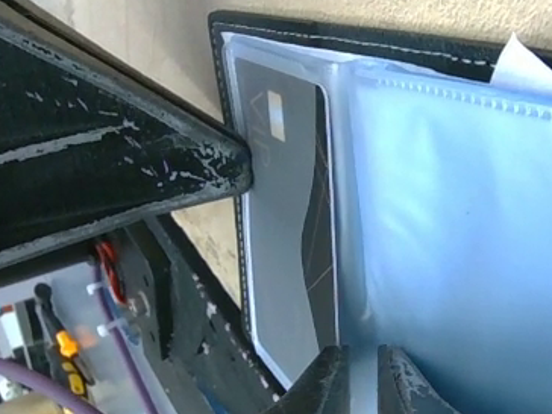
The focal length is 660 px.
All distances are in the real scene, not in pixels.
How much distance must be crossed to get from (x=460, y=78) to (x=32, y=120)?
0.340 feet

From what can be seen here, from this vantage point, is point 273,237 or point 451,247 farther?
point 273,237

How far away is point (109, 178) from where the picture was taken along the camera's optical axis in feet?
0.568

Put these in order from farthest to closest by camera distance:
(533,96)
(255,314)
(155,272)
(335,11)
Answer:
1. (155,272)
2. (255,314)
3. (335,11)
4. (533,96)

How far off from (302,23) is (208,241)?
5.06 inches

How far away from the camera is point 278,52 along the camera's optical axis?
152 millimetres

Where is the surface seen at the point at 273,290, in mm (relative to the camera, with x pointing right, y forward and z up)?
(0, 192, -24)

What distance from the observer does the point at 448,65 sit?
0.110 metres

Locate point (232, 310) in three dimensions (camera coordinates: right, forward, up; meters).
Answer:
(-0.016, 0.263, -0.041)

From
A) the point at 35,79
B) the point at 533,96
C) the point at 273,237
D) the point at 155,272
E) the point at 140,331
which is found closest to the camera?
the point at 533,96

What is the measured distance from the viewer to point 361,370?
15.2cm

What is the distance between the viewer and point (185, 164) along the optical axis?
176 millimetres

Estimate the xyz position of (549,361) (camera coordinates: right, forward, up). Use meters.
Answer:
(0.042, 0.096, -0.024)

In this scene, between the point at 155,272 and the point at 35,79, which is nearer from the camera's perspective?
the point at 35,79

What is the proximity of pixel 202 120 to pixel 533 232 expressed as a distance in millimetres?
103

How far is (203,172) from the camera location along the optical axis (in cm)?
17.8

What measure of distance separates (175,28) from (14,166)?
80 mm

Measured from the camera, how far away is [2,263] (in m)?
0.167

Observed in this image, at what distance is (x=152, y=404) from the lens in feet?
1.426

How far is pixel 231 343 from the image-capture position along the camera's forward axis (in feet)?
0.866

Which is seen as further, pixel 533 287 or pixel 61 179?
pixel 61 179

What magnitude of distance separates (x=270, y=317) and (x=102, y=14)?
0.163 metres

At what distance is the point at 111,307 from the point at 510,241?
39.7 cm
